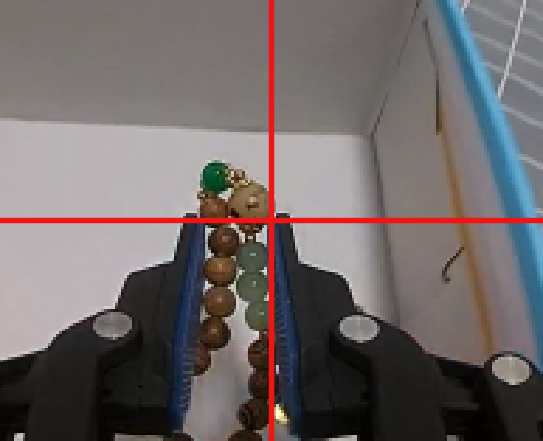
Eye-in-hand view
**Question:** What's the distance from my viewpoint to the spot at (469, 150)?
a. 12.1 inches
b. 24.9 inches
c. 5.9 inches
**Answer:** c

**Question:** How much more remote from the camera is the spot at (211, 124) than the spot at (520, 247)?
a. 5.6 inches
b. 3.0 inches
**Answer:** a

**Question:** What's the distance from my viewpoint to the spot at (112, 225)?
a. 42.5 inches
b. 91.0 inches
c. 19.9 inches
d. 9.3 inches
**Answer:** d

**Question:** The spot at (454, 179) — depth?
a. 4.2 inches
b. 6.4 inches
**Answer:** b

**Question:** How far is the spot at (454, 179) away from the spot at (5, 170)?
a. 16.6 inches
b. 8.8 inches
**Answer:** b

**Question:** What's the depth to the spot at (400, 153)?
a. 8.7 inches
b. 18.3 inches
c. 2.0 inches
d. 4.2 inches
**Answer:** a

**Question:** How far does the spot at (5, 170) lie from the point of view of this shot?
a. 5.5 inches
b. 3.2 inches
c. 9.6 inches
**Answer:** c

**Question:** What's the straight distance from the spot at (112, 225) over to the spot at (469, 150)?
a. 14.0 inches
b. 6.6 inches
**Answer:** b

